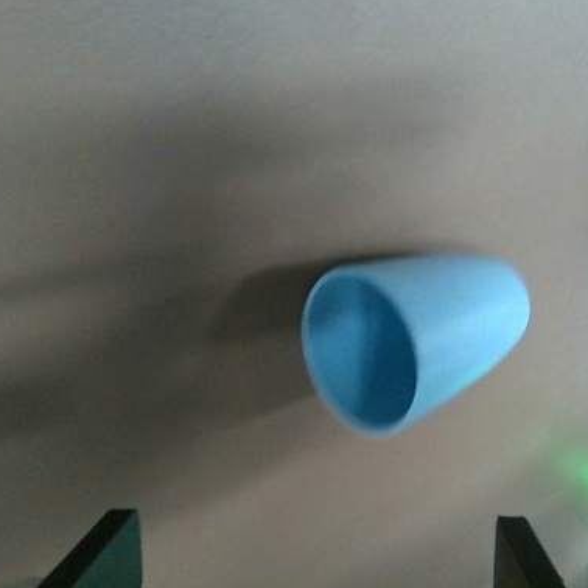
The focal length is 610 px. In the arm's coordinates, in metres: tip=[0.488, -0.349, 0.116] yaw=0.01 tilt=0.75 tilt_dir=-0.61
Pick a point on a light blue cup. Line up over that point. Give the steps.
Light blue cup: at (461, 325)
Going straight down, the gripper lands at: (152, 365)
Error right in the image ≈ 0.115 m
Error up in the image ≈ 0.006 m
Image right, in the arm's axes = (cos(yaw), sin(yaw)) = (cos(0.01), sin(0.01)) = (1.000, 0.010)
Image up, in the arm's axes = (-sin(yaw), cos(yaw)) = (-0.010, 1.000)
Move = error right · image right + error up · image up = 0.115 · (1.000, 0.010) + 0.006 · (-0.010, 1.000) = (0.115, 0.007) m
Goal = tip + move = (0.488, -0.349) + (0.115, 0.007) = (0.603, -0.342) m
Distance to move = √(0.115² + 0.007²) = 0.115 m
Lined up already (within 0.02 m)? 0.115 ≥ 0.02, so no
